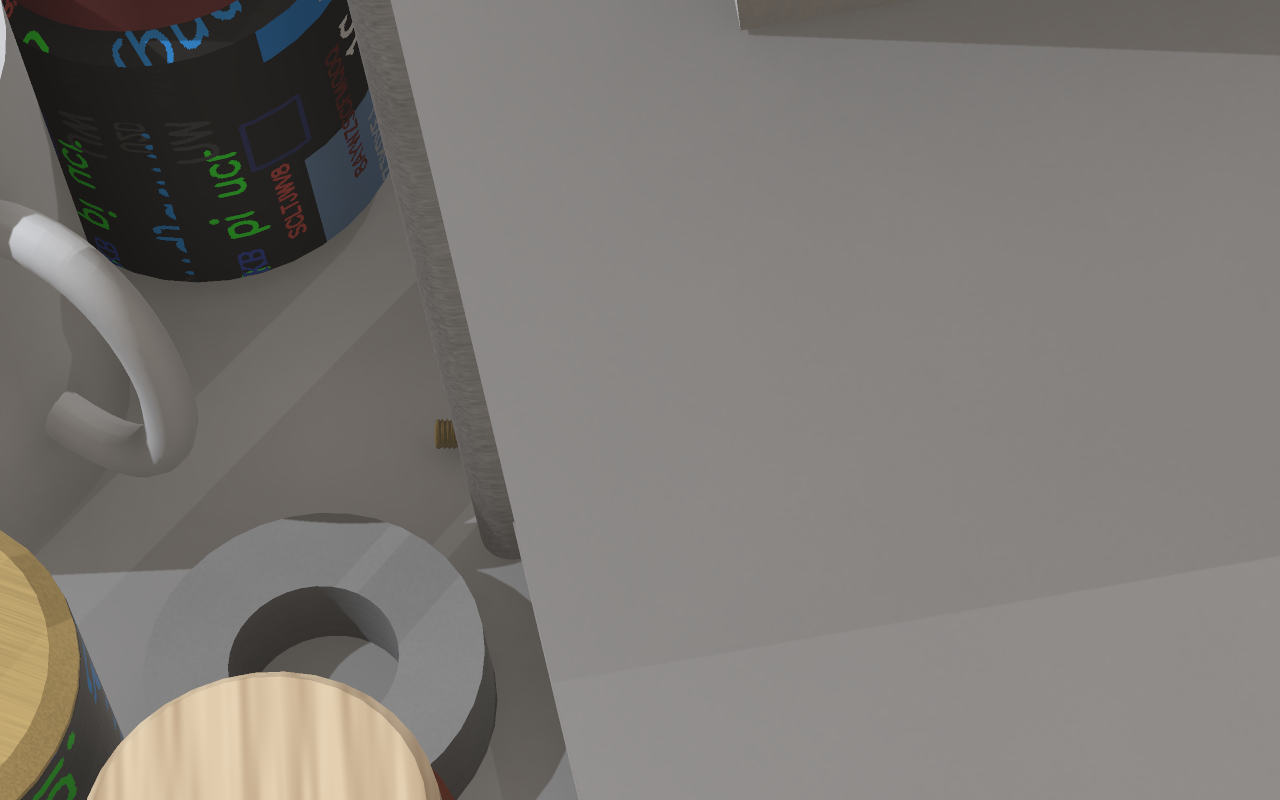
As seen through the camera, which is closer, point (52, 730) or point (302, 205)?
point (52, 730)

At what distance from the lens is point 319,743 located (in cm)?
69.1

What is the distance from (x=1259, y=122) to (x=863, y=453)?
6.4 cm

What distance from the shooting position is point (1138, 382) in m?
0.498

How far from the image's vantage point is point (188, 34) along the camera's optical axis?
2.674ft

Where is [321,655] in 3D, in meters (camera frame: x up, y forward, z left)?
(-0.049, 0.835, 0.061)

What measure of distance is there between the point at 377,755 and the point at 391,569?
0.135 meters

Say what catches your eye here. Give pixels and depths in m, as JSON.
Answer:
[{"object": "mug", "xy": [60, 348], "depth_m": 0.826}]

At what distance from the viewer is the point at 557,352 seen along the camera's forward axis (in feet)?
1.665

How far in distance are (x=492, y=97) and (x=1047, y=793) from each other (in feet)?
0.377

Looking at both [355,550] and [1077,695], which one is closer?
[1077,695]

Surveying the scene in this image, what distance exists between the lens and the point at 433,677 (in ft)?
2.652

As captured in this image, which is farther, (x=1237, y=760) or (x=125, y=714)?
(x=125, y=714)

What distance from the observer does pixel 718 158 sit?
520 mm

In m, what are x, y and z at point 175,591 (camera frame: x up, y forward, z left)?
(-0.036, 0.824, 0.087)

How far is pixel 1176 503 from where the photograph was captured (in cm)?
48.9

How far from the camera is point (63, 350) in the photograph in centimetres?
82.7

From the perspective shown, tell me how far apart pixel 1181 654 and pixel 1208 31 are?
85 millimetres
